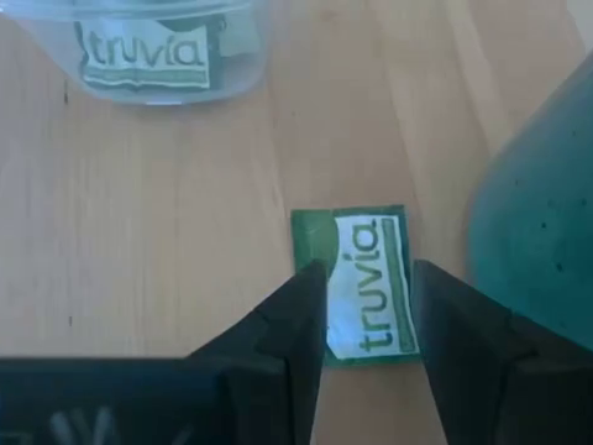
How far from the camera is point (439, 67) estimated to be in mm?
162

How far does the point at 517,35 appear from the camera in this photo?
0.170 m

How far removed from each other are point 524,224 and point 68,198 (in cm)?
13.9

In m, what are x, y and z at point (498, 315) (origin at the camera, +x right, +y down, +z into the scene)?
(0.037, 0.017, 0.071)

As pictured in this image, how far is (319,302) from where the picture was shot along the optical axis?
9.0 cm

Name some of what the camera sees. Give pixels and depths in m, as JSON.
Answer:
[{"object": "teal mug", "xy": [588, 223], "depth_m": 0.072}, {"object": "flat packet", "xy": [356, 284], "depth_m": 0.129}]

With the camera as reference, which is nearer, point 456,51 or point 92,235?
point 92,235

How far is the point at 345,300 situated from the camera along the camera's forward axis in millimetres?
127

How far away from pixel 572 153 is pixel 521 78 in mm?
107

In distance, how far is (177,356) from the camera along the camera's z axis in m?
0.122

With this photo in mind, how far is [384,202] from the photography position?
0.141 meters

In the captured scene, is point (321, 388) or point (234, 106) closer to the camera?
point (321, 388)

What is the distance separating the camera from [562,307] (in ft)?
0.281

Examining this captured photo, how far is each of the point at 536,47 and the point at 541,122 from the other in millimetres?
101

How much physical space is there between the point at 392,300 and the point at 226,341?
0.074 meters

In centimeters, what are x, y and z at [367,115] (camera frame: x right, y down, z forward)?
(2.8, -4.1, 15.3)

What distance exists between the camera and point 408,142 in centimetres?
14.9

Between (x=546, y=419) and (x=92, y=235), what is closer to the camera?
(x=546, y=419)
